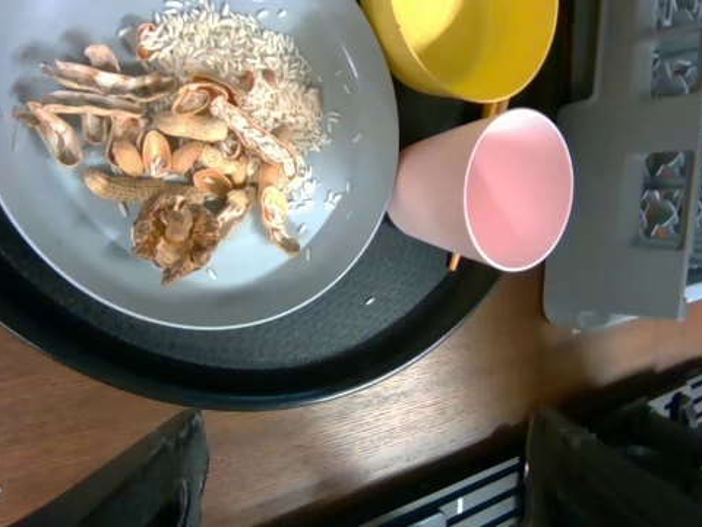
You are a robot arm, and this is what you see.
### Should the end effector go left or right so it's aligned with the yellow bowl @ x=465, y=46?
For the yellow bowl @ x=465, y=46, it's right.

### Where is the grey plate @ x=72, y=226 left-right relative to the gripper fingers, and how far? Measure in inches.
4.9 in to the left, approximately.

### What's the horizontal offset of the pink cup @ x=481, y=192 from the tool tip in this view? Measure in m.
Close to 0.067 m to the right.

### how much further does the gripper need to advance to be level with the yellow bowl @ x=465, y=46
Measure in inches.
Approx. 10.2 in.

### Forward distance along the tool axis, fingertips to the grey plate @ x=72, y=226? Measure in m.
About 0.114 m along the axis.

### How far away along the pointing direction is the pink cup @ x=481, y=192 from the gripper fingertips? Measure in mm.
Around 208 mm forward.

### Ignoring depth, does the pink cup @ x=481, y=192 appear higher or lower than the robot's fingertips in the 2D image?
In the 2D image, the pink cup @ x=481, y=192 appears higher than the robot's fingertips.

